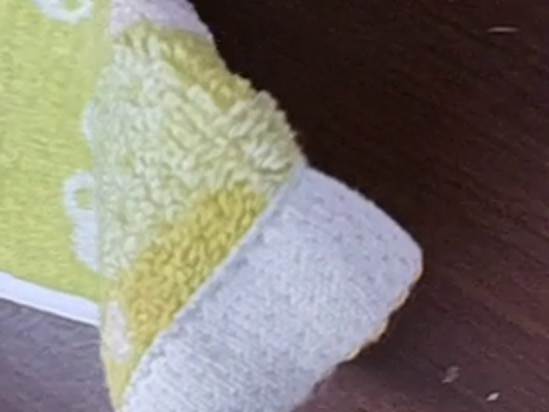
### Check: the surface at 208,307 nearer than 2 inches to camera? Return a boolean.
False

### Guess how far the surface at 298,243 is from the lens.
3.2 inches.

### I'm wondering how far the surface at 298,243 is from the surface at 208,307.
0.5 inches.

### Camera-to-surface at 346,135 range?
6.8 inches.

### Measure the surface at 502,89 to the surface at 346,135, straight line.
1.7 inches.

